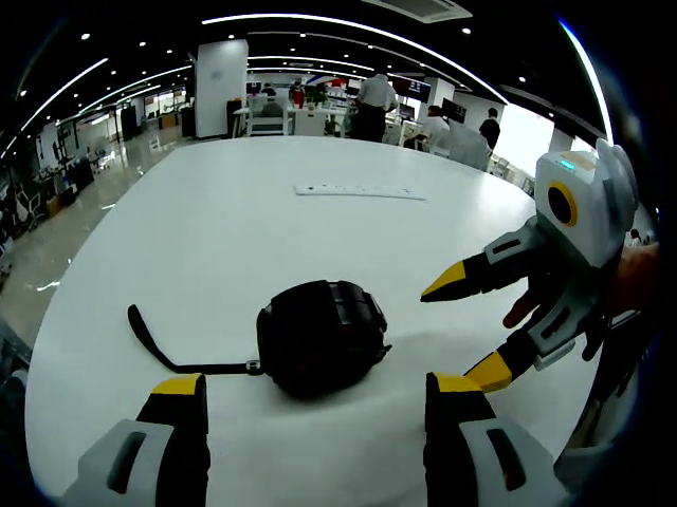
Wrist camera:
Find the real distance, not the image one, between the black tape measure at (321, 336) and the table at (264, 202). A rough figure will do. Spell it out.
thirty centimetres
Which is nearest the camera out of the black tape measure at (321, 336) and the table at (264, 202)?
the black tape measure
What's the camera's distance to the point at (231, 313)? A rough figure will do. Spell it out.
twenty centimetres
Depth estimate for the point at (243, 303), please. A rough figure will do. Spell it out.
twenty-one centimetres
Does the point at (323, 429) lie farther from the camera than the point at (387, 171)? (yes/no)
no
